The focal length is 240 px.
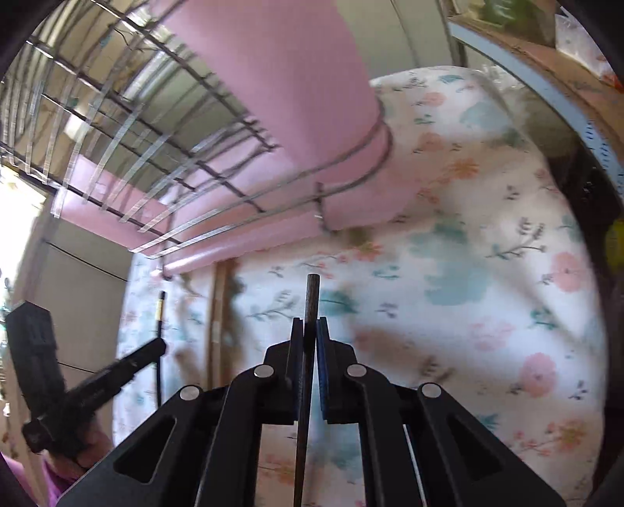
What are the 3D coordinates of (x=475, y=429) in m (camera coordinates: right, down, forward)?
(0.049, 0.048, 0.045)

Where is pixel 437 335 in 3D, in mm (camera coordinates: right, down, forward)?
(63, 35, 105)

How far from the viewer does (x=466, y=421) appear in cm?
5.0

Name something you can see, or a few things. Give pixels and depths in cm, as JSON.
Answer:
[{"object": "plain dark chopstick", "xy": [313, 296], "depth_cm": 12.4}, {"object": "gold-banded chopstick", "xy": [160, 312], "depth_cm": 19.2}]

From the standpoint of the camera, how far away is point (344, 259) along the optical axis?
0.471ft

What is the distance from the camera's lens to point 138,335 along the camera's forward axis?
0.706 ft

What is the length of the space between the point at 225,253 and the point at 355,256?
8.6 cm

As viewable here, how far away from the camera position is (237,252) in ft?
0.508

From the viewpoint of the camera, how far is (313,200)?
0.405ft

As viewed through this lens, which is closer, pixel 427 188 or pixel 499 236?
pixel 499 236

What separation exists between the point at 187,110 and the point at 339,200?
3.592 ft

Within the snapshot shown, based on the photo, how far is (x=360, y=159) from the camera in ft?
0.328

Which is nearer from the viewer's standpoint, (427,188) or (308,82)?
(308,82)

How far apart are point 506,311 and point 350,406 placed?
0.092m

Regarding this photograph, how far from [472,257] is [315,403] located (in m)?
0.118

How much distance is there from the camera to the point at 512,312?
87 mm

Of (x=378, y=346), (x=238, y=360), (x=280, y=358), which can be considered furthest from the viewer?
(x=238, y=360)

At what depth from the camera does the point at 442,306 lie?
0.356 feet
